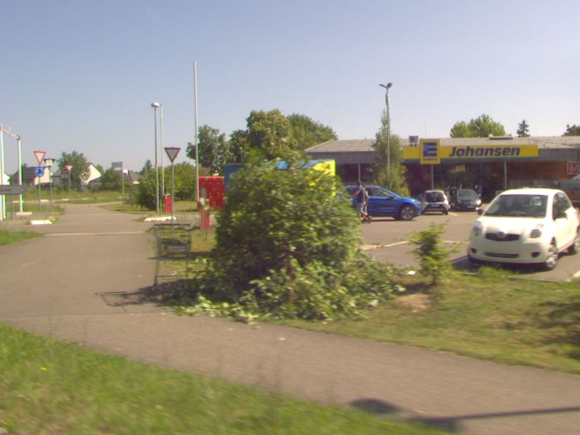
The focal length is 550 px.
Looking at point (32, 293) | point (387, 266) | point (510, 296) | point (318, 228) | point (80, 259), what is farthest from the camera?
point (80, 259)

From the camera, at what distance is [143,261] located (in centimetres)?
1319

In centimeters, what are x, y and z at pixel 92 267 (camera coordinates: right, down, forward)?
(-404, 99, 1232)

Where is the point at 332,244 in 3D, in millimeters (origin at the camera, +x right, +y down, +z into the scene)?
(685, 411, 8752)

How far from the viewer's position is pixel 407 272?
10254 millimetres

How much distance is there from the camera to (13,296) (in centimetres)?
941

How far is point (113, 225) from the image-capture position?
23.6m

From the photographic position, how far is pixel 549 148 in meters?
44.9

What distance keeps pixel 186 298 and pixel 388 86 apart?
2915 centimetres

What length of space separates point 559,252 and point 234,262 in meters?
6.34

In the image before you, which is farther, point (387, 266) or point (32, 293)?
point (387, 266)

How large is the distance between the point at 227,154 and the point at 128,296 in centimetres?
6483

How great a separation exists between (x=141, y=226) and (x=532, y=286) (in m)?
17.5

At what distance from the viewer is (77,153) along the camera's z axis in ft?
264

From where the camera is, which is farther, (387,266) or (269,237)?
(387,266)

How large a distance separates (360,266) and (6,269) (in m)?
7.25

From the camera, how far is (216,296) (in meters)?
8.74

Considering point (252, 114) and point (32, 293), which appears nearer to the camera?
point (32, 293)

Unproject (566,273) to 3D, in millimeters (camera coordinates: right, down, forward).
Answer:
(5374, 1065, 10023)

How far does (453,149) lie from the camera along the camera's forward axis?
45.9 metres

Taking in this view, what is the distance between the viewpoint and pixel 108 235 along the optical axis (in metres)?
19.4

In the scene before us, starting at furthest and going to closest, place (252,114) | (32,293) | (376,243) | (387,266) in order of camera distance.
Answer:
(252,114)
(376,243)
(387,266)
(32,293)

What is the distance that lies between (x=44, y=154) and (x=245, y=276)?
26640 millimetres
